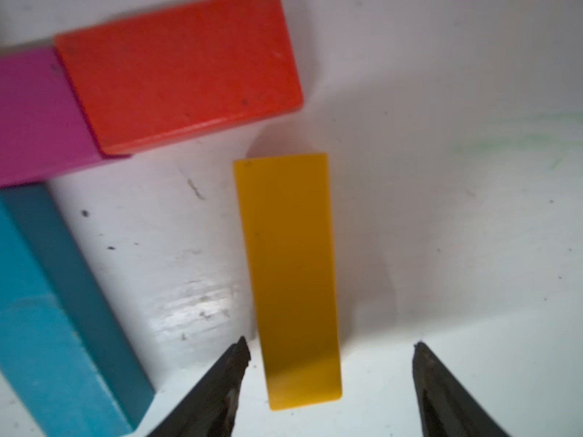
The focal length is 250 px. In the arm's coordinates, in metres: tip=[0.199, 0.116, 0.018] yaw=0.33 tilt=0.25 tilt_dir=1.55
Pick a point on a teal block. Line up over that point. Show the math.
Teal block: at (48, 331)
Going straight down, the gripper lands at: (324, 356)
Error right in the picture ≈ -0.090 m
Error up in the picture ≈ 0.019 m
Picture right, in the arm's axes = (cos(yaw), sin(yaw)) = (cos(0.33), sin(0.33)) = (0.946, 0.324)
Picture up, in the arm's axes = (-sin(yaw), cos(yaw)) = (-0.324, 0.946)
Move = error right × picture right + error up × picture up = -0.090 × (0.946, 0.324) + 0.019 × (-0.324, 0.946) = (-0.091, -0.011) m
New position = tip + move = (0.199, 0.116) + (-0.091, -0.011) = (0.108, 0.105) m
Distance to move = √((-0.091)² + (-0.011)²) = 0.092 m
Lined up before the move (within 0.02 m)? 0.092 ≥ 0.02, so no
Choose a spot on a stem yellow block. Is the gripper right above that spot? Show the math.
Stem yellow block: at (277, 261)
Going straight down, the gripper lands at: (324, 356)
Error right in the picture ≈ -0.016 m
Error up in the picture ≈ 0.042 m
Picture right, in the arm's axes = (cos(yaw), sin(yaw)) = (cos(0.33), sin(0.33)) = (0.946, 0.324)
Picture up, in the arm's axes = (-sin(yaw), cos(yaw)) = (-0.324, 0.946)
Move = error right × picture right + error up × picture up = -0.016 × (0.946, 0.324) + 0.042 × (-0.324, 0.946) = (-0.029, 0.035) m
New position = tip + move = (0.199, 0.116) + (-0.029, 0.035) = (0.170, 0.151) m
Distance to move = √((-0.029)² + 0.035²) = 0.045 m
Lined up (within 0.02 m)? 0.045 ≥ 0.02, so no
